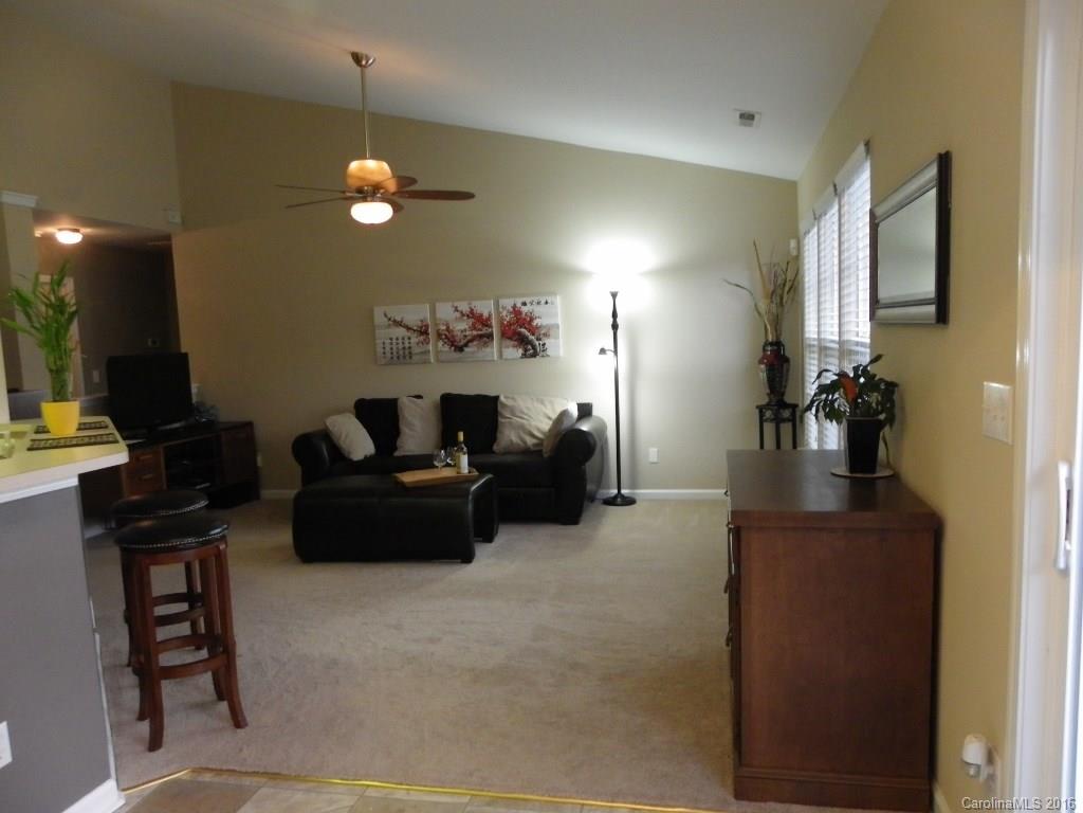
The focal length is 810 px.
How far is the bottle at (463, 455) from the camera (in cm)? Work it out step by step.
Opposite edges: (459, 430), (463, 474)
Physical size ≈ 29.3 cm
Size in pixels = sqrt((463 - 459)^2 + (474 - 430)^2) = 44 px
Depth = focal length * physical size / size in pixels = 810 * 29.3 / 44 = 539.4 cm
